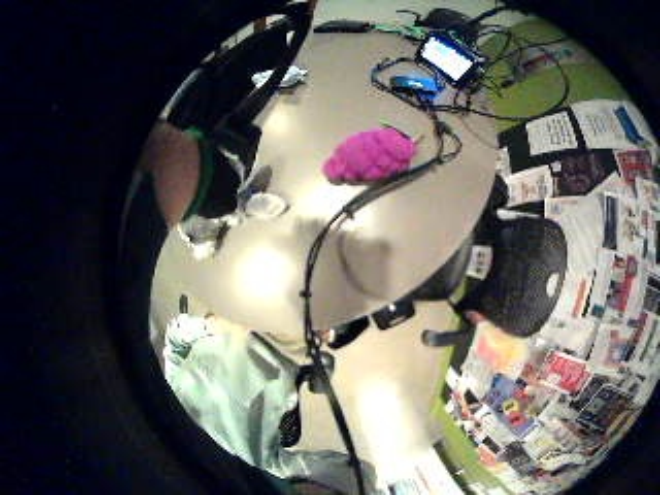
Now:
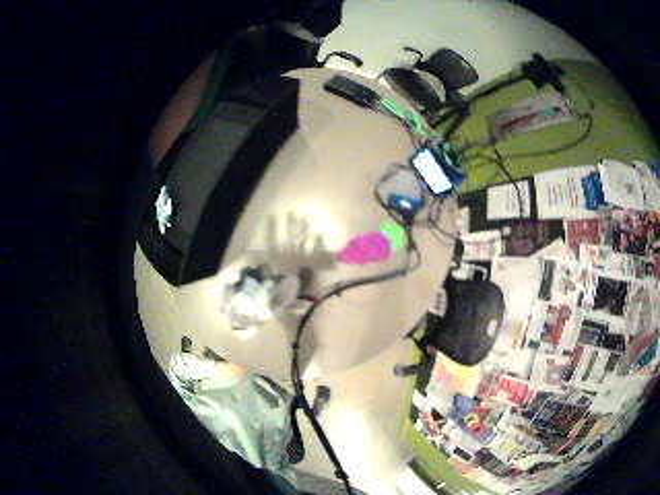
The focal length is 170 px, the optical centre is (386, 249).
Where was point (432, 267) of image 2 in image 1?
[473, 161]
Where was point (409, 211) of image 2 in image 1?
[423, 92]
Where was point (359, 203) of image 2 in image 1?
[355, 83]
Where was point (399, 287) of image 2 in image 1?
[422, 183]
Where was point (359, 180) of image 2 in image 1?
[354, 67]
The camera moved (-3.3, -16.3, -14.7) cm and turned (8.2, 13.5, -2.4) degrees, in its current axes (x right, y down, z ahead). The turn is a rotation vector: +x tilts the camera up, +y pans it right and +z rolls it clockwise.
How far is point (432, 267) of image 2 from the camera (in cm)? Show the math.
Match in image 1: (473, 161)
Lens distortion: too large to triangulate
Depth by eye ≈ 47.0 cm
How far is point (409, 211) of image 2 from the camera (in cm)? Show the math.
Match in image 1: (423, 92)
Lens distortion: too large to triangulate
Depth by eye ≈ 41.2 cm
